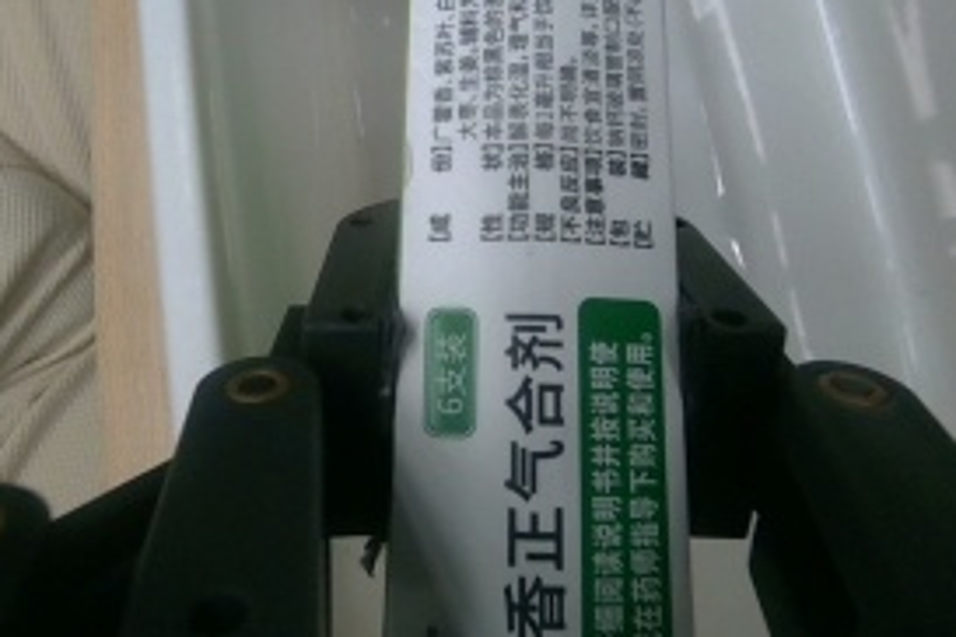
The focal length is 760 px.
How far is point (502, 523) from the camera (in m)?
0.072
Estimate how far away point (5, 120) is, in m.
0.306
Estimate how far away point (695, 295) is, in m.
0.082
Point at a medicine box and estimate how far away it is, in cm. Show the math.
Position in the image: (534, 162)
Edges: (400, 231), (674, 231)
Apparent size = 674 - 400 = 274 px
Actual size ≈ 2.9 cm
Distance = focal length × actual size / apparent size = 760 × 2.9 / 274 = 8.0 cm
